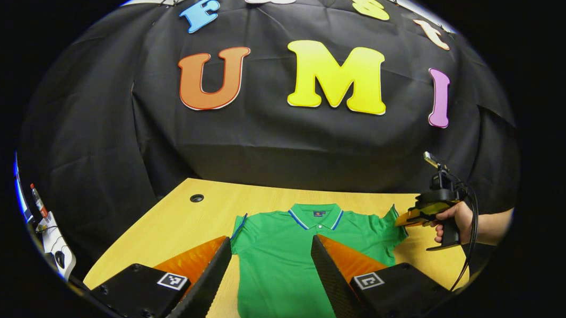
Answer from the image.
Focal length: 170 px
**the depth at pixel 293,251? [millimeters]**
322 mm

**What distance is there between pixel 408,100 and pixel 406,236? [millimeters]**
518 mm

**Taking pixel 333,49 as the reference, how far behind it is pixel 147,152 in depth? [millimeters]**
124 mm

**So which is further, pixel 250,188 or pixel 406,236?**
pixel 250,188

